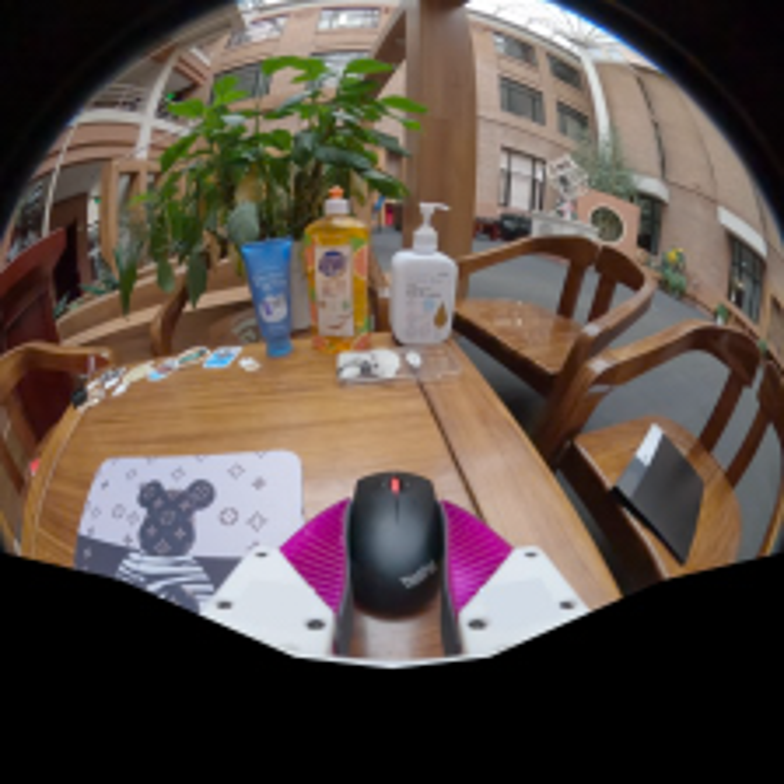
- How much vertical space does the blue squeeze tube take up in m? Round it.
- ~0.15 meters
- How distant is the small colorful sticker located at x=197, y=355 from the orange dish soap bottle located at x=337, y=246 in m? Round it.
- ~0.28 meters
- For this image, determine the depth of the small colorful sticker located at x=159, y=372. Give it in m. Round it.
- ~0.38 meters
